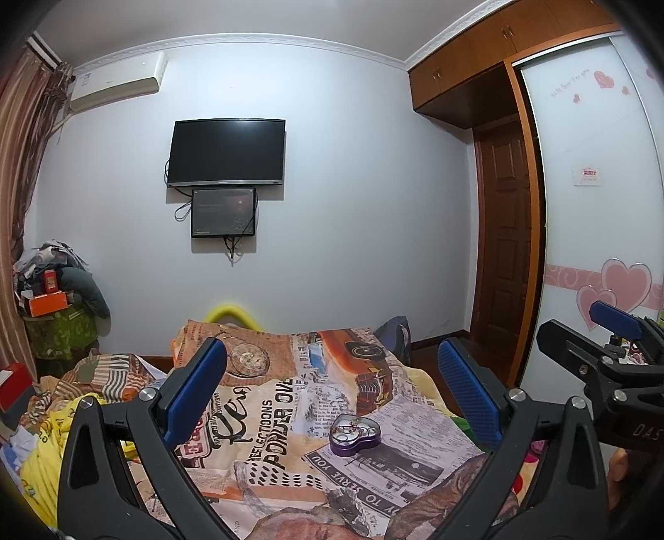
From the lens, the purple heart-shaped jewelry box at (355, 435) is about 413 millimeters away.
Of the two, the TV at (228, 151) and the printed bedspread at (270, 411), the one nearest the camera is the printed bedspread.
The distance between the lens and point (252, 179) is 1386 millimeters.
